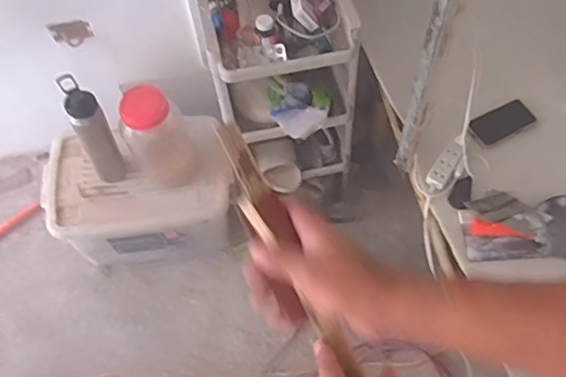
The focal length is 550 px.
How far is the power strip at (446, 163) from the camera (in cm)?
120.2
